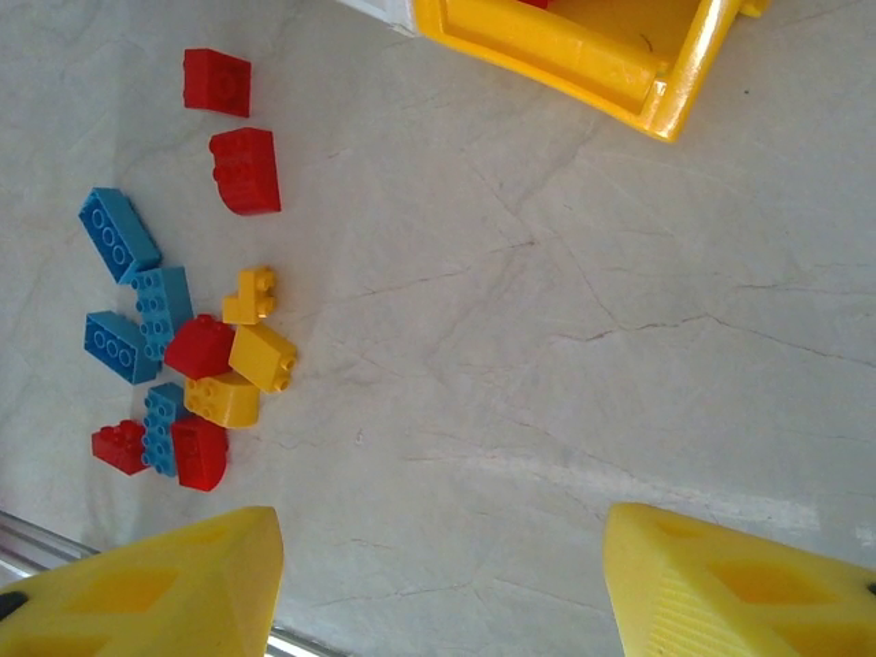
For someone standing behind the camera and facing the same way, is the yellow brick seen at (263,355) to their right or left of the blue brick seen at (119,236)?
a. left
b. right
b.
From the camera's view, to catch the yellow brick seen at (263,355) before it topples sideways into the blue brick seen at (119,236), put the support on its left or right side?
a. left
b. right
a.
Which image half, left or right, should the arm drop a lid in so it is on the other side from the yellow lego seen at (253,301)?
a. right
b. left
a.
